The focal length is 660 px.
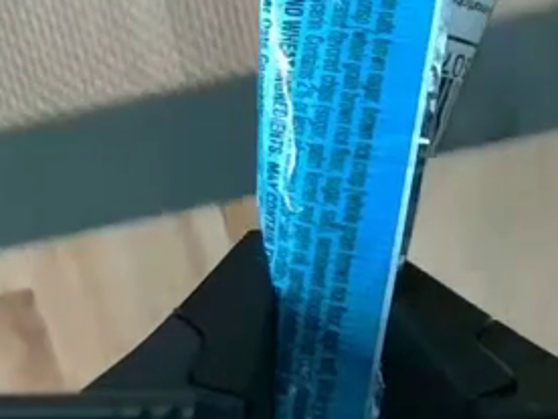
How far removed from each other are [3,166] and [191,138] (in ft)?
0.139

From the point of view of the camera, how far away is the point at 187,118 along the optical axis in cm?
14.2

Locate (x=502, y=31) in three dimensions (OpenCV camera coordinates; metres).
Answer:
(0.048, -0.039, 0.140)

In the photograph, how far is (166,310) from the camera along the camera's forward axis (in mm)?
155

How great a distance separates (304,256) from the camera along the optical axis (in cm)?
8.2

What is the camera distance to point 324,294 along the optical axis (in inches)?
3.26

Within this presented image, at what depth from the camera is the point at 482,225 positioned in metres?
0.153

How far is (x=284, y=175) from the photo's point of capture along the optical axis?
0.083m

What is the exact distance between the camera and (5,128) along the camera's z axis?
5.55 inches

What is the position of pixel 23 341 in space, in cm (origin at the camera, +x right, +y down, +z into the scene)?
(-6.1, 3.1, 15.6)

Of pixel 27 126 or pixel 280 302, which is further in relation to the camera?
pixel 27 126

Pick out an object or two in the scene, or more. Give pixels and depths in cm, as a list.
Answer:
- bright blue granola bar (350, 90): 7.7 cm

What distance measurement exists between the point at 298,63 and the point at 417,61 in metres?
0.014

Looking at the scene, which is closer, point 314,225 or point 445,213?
point 314,225

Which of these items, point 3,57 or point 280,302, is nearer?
point 280,302

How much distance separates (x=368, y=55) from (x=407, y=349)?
0.034m

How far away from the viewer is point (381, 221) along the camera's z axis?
3.17 inches
